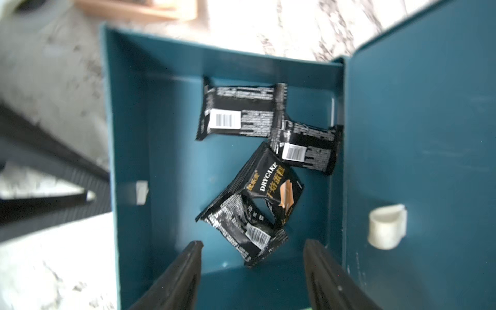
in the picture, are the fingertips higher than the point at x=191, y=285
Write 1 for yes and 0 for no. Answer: 1.
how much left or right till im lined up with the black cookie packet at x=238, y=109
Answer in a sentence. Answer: To be in line with the black cookie packet at x=238, y=109, the fingertips should slide 1.1 centimeters to the left.
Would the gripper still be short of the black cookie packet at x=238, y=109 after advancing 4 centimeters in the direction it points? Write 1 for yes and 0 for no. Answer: 1
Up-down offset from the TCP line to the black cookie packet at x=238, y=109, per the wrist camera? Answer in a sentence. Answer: In tool coordinates, the vertical delta from the gripper's pointing axis to the black cookie packet at x=238, y=109 is 5.1 centimeters up.
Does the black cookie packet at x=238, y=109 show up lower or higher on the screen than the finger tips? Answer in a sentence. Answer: In the shot, the black cookie packet at x=238, y=109 appears higher than the finger tips.
